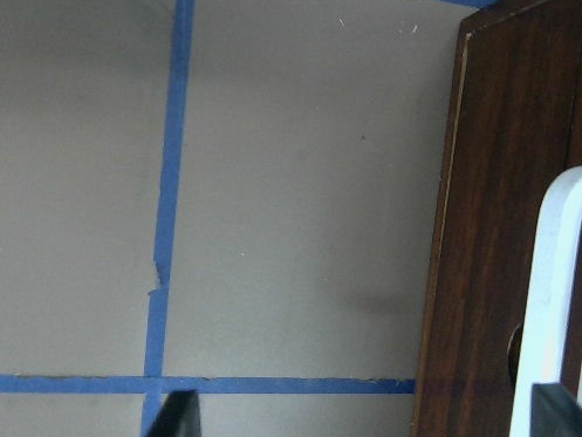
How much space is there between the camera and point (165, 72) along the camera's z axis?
0.968 feet

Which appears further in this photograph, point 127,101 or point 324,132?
point 324,132

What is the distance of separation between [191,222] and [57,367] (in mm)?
106

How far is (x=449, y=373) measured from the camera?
0.299 m

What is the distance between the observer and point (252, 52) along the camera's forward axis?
30.2 centimetres

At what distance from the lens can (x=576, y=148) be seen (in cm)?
20.8

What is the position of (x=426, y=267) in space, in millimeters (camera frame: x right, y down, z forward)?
(85, 31, 337)

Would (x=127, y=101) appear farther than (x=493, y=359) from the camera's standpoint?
Yes

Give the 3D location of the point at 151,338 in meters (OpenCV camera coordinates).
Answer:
(-0.078, 0.067, 0.312)

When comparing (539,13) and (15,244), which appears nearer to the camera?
(539,13)

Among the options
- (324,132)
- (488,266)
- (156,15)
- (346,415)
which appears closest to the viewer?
(488,266)

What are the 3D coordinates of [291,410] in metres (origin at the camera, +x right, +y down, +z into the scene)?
(0.000, 0.116, 0.333)

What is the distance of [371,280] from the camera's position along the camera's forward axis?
33.2 cm

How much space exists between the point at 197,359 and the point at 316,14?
20.9 cm

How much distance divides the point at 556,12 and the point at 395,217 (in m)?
0.146

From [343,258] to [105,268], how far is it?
0.441ft

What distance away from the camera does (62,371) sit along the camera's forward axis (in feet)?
1.004

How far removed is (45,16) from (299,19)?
0.436 ft

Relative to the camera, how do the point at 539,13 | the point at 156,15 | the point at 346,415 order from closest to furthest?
the point at 539,13, the point at 156,15, the point at 346,415

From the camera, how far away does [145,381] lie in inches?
12.38

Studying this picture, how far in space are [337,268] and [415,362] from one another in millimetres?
82

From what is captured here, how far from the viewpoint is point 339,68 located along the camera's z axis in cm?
31.1

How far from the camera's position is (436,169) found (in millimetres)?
329
